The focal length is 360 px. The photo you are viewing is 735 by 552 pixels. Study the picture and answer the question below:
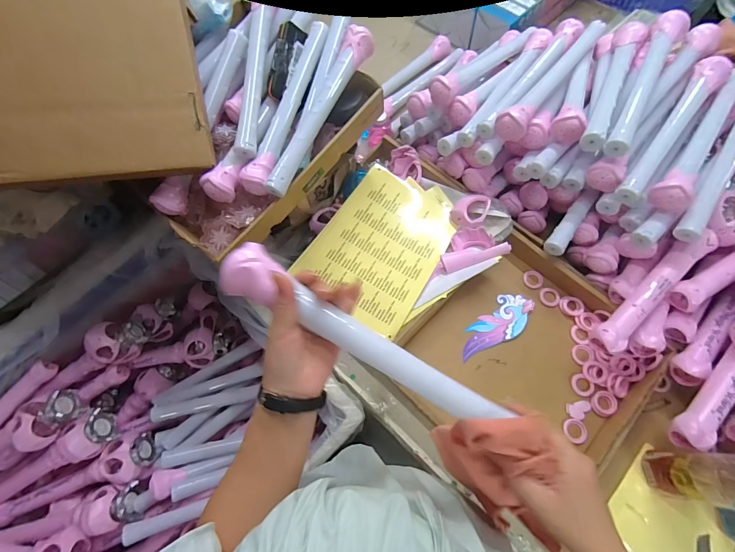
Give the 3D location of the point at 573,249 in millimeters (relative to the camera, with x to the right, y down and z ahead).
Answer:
(402, -52, 696)

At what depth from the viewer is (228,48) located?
1.888 ft

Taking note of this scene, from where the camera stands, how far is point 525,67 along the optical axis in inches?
26.75

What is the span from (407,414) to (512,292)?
0.308 metres

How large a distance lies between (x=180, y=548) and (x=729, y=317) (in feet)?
2.599

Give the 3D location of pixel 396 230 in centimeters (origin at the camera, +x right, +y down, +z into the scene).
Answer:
(5.7, -8.9, 69.7)

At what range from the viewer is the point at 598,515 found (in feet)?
0.983

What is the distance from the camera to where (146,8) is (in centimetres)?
49.3

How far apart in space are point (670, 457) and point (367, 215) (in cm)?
61.7

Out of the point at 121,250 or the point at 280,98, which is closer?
the point at 280,98

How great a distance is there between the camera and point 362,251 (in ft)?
2.239

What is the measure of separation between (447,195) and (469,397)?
1.612 feet

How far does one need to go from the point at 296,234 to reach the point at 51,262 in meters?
0.512

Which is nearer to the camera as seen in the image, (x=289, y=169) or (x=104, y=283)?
(x=289, y=169)

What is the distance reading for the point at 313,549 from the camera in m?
0.232

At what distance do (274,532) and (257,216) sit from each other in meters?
0.415

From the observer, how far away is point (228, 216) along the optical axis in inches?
21.66

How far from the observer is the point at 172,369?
2.880 feet

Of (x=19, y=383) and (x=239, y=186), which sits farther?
(x=19, y=383)

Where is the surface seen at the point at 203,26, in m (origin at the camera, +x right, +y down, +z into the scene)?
(-0.285, -0.435, 0.620)

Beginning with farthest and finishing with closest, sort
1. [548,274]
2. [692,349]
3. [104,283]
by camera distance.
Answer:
[104,283]
[548,274]
[692,349]

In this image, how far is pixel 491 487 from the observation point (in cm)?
34.0

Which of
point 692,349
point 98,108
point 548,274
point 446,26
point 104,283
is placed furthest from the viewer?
point 446,26
